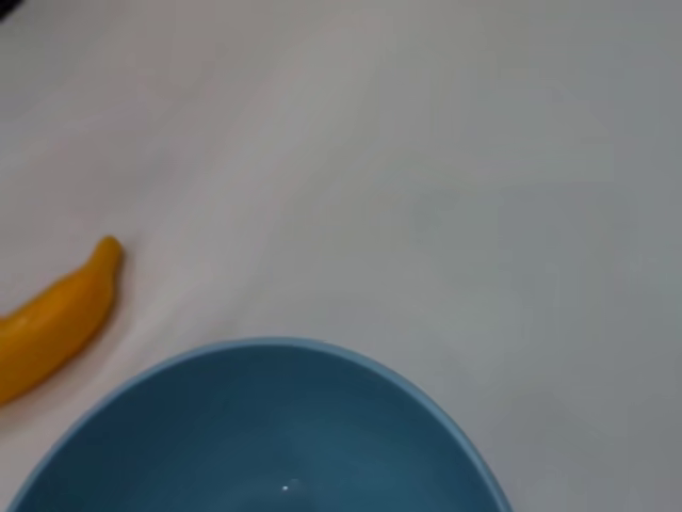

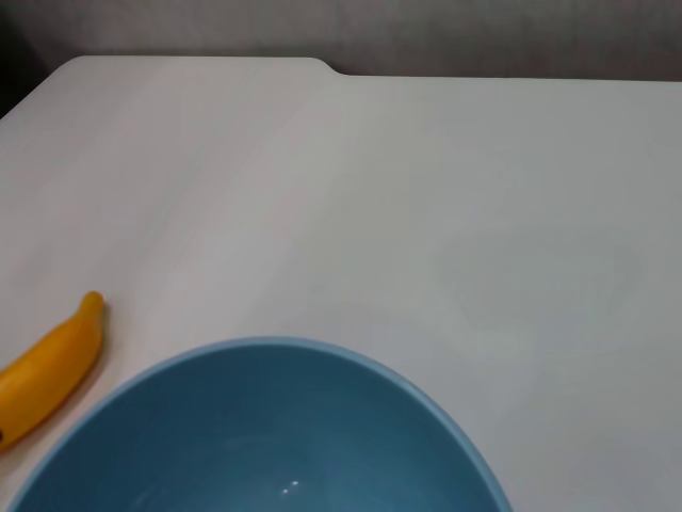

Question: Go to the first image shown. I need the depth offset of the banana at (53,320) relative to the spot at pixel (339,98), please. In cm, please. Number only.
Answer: -7.9

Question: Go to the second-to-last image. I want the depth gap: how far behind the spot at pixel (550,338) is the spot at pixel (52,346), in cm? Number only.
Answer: 6.2

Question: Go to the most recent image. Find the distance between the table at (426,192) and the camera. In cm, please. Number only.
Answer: 38.2

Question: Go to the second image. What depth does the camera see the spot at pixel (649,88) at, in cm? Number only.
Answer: 37.4

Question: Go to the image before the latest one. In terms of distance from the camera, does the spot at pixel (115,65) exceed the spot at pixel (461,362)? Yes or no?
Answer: Yes.

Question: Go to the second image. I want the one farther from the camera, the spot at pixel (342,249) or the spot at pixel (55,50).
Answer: spot at pixel (55,50)

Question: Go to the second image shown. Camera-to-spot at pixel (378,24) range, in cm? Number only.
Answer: 50.0

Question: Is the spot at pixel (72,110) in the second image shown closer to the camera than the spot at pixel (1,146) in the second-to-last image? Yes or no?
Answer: No.

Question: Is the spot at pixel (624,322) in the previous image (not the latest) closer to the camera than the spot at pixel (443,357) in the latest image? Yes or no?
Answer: Yes.

